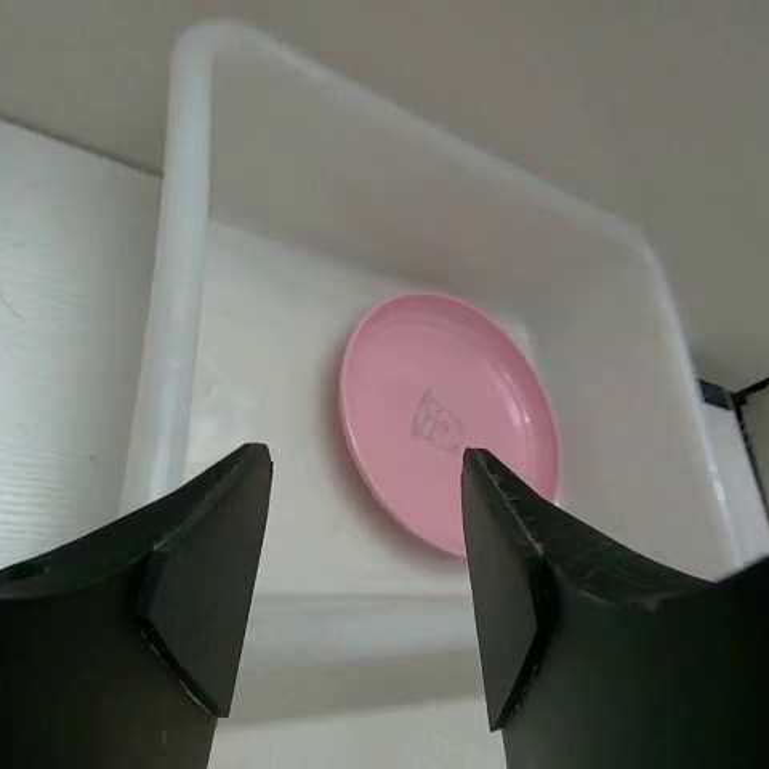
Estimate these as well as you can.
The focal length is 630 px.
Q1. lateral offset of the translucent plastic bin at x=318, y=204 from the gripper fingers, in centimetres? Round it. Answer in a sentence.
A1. The lateral shift required before the jaws line up with the translucent plastic bin at x=318, y=204 is 4 cm to the left.

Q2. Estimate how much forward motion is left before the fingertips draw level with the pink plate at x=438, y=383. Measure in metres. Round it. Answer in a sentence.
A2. To be level with the pink plate at x=438, y=383, the gripper must still advance 0.22 m.

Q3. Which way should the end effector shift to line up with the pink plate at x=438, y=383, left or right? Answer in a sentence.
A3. With respect to the fingers, the pink plate at x=438, y=383 is located on the right.

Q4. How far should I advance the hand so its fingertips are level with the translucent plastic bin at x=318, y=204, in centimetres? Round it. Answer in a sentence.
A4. Looking down the gripper's axis, the fingertips are behind the translucent plastic bin at x=318, y=204 by 28 cm.

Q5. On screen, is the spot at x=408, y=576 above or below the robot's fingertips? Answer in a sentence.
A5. The spot at x=408, y=576 appears below the robot's fingertips in the image.

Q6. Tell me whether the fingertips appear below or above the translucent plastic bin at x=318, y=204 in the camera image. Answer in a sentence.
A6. The fingertips appear below the translucent plastic bin at x=318, y=204 in the camera image.

